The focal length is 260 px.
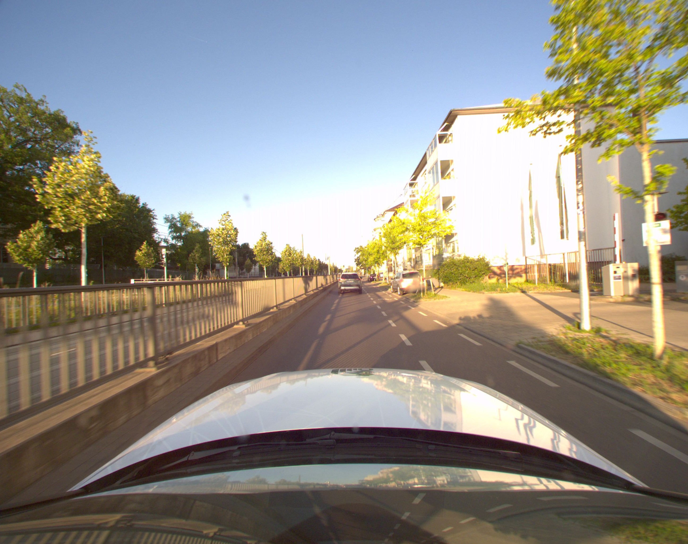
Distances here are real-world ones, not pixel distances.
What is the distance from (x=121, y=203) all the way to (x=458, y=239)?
20.9m

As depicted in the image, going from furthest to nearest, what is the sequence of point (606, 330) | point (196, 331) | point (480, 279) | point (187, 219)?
point (187, 219)
point (480, 279)
point (606, 330)
point (196, 331)

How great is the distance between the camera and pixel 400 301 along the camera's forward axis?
46.7ft

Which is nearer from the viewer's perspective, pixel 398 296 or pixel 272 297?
pixel 272 297

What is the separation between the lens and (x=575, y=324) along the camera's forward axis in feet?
19.8

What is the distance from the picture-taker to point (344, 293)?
62.5 feet

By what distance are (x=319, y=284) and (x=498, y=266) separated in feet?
45.9

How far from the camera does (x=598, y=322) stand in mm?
6249

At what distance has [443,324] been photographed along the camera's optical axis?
7.61m

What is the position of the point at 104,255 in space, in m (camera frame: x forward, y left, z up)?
(43.06, 40.78, 2.43)

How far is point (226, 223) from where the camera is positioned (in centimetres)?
1901

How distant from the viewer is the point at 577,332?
560 centimetres

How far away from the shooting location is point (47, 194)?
875 centimetres

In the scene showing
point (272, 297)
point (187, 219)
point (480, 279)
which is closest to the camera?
point (272, 297)

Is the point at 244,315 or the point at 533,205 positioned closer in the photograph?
the point at 244,315

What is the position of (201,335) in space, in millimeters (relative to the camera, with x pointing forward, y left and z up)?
(4006, 2301, -996)

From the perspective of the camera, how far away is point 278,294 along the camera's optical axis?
8415mm

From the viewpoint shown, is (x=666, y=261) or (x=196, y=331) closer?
(x=196, y=331)

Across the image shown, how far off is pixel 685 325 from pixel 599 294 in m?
5.10

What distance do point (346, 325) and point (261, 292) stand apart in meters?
2.56

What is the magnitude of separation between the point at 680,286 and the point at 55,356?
16.3 meters

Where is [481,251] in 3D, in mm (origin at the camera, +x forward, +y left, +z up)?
(20036, -10333, 1427)

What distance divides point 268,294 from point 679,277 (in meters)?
14.6
